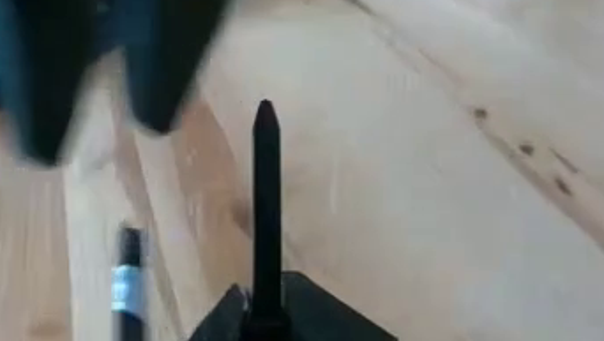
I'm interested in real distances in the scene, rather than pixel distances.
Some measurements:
dist the point at (163, 251) to the point at (377, 156): 94 mm
sensor-to-point at (377, 156) distance: 233 mm
depth to the point at (11, 313): 228 mm
the point at (536, 329) depth value: 163 mm
point-to-point distance the point at (536, 329)–the point at (11, 313): 198 mm
